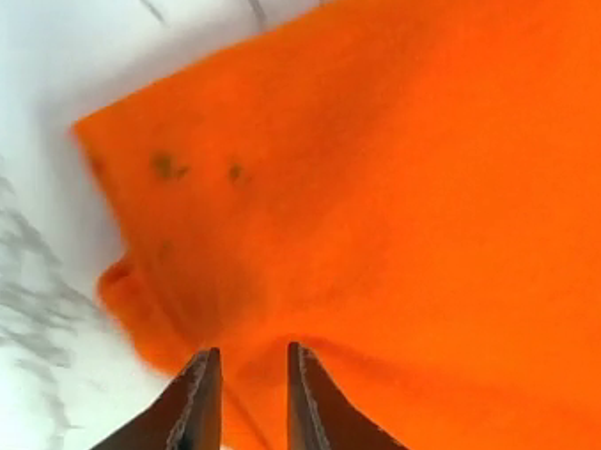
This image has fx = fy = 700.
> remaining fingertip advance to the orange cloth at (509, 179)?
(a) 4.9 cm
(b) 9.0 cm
(a)
